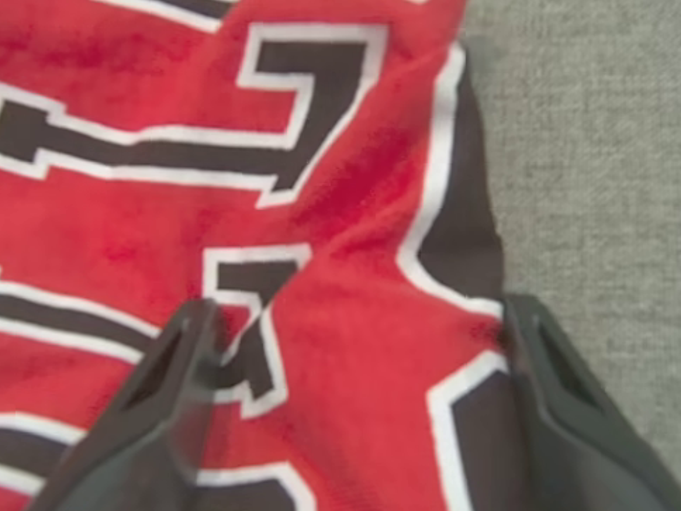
How far from the camera would you say the surface at (255, 287) is?
Options: 0.098 m | 0.064 m
0.098 m
How far from the camera would you say the surface at (268, 261) is?
Options: 0.099 m | 0.168 m
0.099 m
How far from the camera would you say the surface at (424, 341) is?
Options: 0.088 m | 0.057 m | 0.135 m
0.088 m
How far from the camera would you say the surface at (415, 270) is?
Options: 0.091 m | 0.042 m | 0.197 m
0.091 m
How far from the camera would you say the surface at (498, 30) is?
Options: 0.016 m | 0.122 m | 0.063 m | 0.032 m
0.122 m
How far from the camera would you say the surface at (148, 430) is?
Options: 0.166 m | 0.081 m | 0.116 m | 0.057 m
0.081 m
What distance is the surface at (329, 321) from the camera at?
Options: 0.089 m | 0.024 m | 0.174 m | 0.046 m
0.089 m
What distance separates the surface at (255, 287) from the surface at (415, 270)?
Options: 0.012 m | 0.023 m
0.023 m
